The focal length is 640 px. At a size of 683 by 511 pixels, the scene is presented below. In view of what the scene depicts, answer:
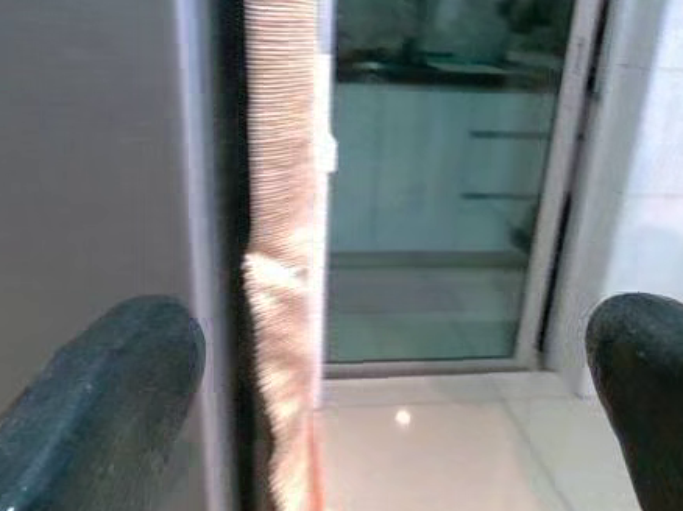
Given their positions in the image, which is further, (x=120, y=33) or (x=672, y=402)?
(x=120, y=33)

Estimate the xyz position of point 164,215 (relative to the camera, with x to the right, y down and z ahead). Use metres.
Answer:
(-0.063, -0.014, 0.225)

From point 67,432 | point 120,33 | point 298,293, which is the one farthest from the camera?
point 298,293

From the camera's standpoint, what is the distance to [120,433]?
7.0 cm

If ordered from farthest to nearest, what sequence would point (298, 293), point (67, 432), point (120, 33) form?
point (298, 293) → point (120, 33) → point (67, 432)

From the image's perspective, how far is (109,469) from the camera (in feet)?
0.221

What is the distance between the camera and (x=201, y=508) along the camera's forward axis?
0.909 feet

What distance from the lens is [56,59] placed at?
201 mm

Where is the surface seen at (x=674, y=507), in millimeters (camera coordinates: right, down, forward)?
(40, 30, 75)

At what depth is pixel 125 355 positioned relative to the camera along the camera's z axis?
0.251ft

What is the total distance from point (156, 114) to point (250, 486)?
16.2 cm

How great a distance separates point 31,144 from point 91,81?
30mm

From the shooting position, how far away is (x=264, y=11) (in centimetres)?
21.3

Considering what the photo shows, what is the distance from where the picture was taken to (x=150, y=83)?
0.207 meters

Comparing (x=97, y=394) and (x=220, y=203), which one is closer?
(x=97, y=394)

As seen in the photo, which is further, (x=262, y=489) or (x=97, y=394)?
(x=262, y=489)

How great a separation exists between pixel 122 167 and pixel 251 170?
0.044 metres

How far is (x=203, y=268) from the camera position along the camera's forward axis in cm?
23.4

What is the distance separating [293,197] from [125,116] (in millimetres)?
67

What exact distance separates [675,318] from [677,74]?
1330 mm

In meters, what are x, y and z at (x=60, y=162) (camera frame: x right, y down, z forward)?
(-0.095, -0.031, 0.214)

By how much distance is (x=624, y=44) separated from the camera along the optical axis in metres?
1.278
